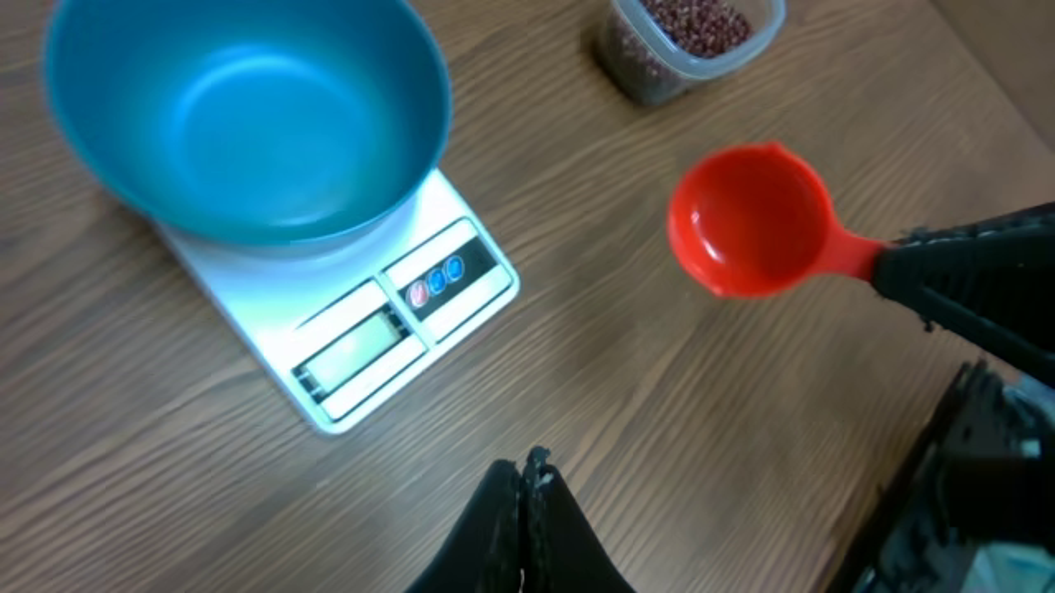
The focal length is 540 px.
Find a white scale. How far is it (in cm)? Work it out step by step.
Position in the image: (350, 313)
Edges: (242, 339), (444, 177)
Apparent span = sqrt((444 - 242)**2 + (339 - 177)**2) = 259 px
Real span ~ 15.4 cm
Distance from the camera = focal length * real span / apparent span = 540 * 15.4 / 259 = 32.1 cm
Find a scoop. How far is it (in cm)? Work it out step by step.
Position in the image: (755, 231)
Edges: (762, 144), (783, 289)
Apparent span = sqrt((783 - 762)**2 + (289 - 144)**2) = 147 px
Real span ~ 6.1 cm
Distance from the camera = focal length * real span / apparent span = 540 * 6.1 / 147 = 22.4 cm
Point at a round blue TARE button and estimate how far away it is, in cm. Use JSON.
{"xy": [437, 280], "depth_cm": 33.2}
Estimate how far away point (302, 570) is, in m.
0.280
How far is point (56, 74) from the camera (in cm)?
21.3
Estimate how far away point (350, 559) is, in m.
0.289
